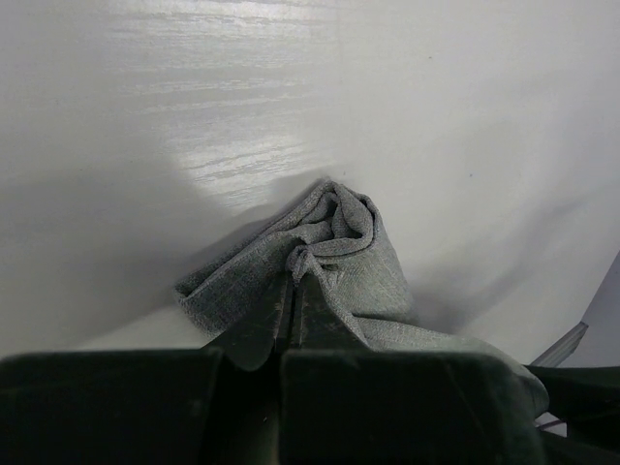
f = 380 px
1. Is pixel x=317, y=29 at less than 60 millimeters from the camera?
nope
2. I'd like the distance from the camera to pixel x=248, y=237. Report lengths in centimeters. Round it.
Approximately 14 centimeters.
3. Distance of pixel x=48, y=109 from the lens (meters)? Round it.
Roughly 0.09 meters.
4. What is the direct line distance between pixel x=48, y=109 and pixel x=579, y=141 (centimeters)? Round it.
I'd say 34 centimeters.
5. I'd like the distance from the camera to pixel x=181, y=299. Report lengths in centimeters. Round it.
Looks like 13 centimeters.
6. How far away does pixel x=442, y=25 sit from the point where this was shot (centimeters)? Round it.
Pixel x=442, y=25 sits about 15 centimeters away.
